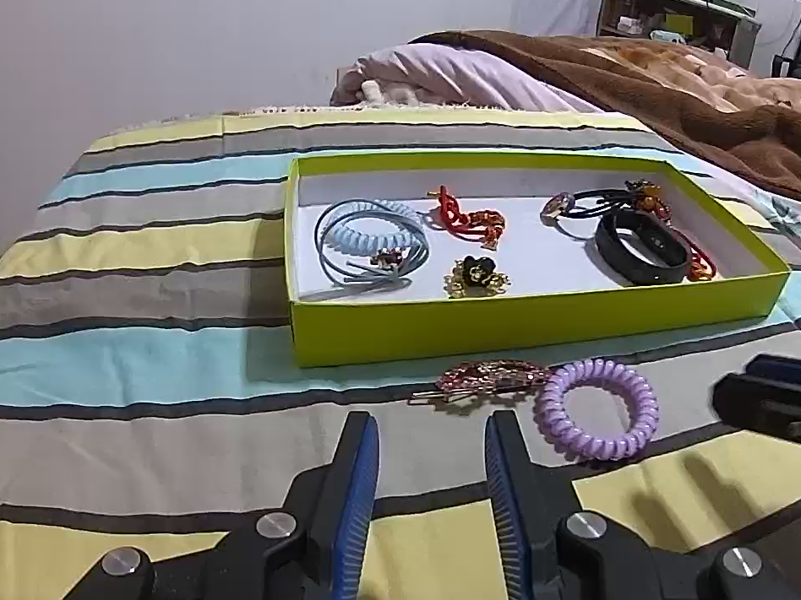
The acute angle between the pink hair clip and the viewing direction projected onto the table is 83°.
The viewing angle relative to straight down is 52°.
